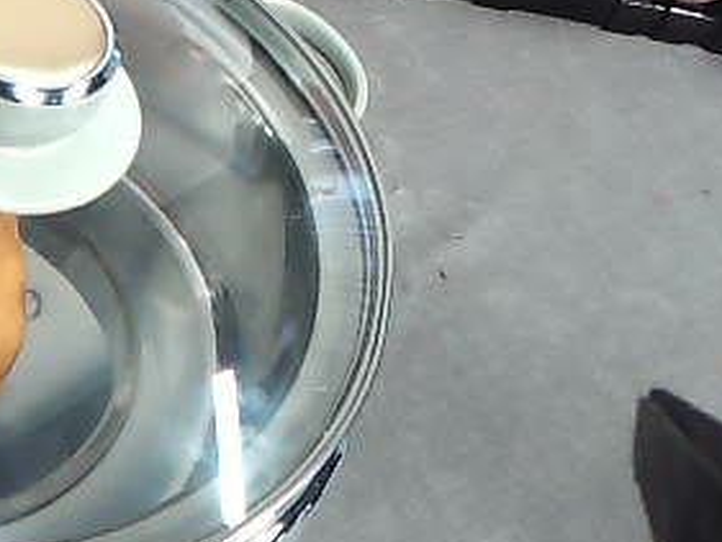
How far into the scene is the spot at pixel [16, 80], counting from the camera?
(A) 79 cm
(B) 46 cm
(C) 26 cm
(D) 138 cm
C
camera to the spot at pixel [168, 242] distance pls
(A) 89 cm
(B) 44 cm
B
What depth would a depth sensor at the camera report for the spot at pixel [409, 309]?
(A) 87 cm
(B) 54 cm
B
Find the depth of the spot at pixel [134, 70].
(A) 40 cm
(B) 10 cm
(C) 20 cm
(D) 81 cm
A
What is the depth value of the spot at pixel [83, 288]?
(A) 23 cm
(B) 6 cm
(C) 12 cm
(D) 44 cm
D
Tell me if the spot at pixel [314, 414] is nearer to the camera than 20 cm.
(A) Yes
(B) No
B
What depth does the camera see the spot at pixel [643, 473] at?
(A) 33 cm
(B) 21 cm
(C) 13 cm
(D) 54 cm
C
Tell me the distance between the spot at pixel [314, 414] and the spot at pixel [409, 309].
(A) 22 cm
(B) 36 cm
A
